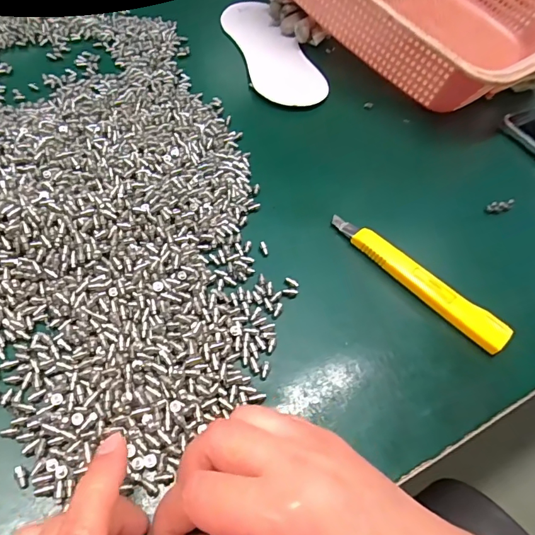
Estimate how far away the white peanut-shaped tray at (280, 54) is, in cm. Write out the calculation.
Edge pixels: (230, 5), (309, 107)
True span across the view ≈ 14.2 cm
Span in the image = sqrt((309 - 230)^2 + (107 - 5)^2) = 129 px
Focal length ≈ 430 px
Depth = focal length * true span / span in the image = 430 * 14.2 / 129 = 47.3 cm
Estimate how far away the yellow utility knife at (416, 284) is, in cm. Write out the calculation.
Edge pixels: (335, 215), (506, 345)
True span across the view ≈ 14.8 cm
Span in the image = sqrt((506 - 335)^2 + (345 - 215)^2) = 215 px
Depth = focal length * true span / span in the image = 430 * 14.8 / 215 = 29.6 cm
